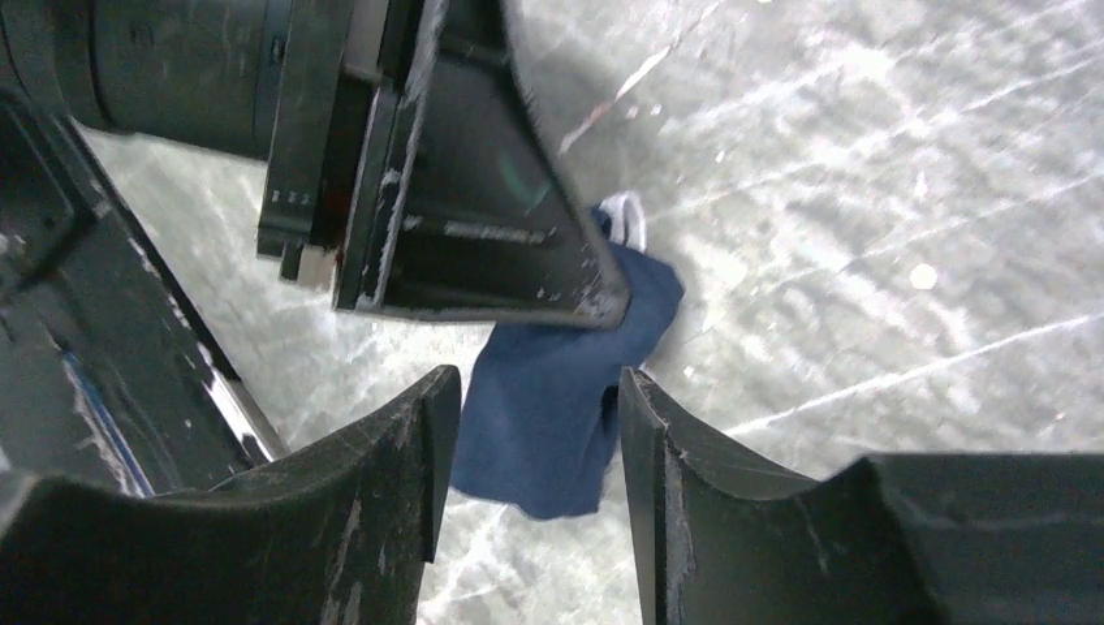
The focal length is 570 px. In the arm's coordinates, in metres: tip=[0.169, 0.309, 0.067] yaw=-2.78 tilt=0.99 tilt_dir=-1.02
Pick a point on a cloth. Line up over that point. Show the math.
Cloth: at (538, 417)
Where the gripper would land: (567, 378)
Error right in the image ≈ -0.009 m
Error up in the image ≈ -0.012 m
Image right, in the arm's axes = (cos(yaw), sin(yaw)) = (cos(-2.78), sin(-2.78)) = (-0.935, -0.354)
Image up, in the arm's axes = (-sin(yaw), cos(yaw)) = (0.354, -0.935)
Move = error right · image right + error up · image up = -0.009 · (-0.935, -0.354) + (-0.012) · (0.354, -0.935) = (0.004, 0.014) m
Goal = tip + move = (0.169, 0.309) + (0.004, 0.014) = (0.173, 0.323) m
Distance to move = √(0.004² + 0.014²) = 0.015 m
Lined up already (within 0.02 m)? 0.015 < 0.02, so yes
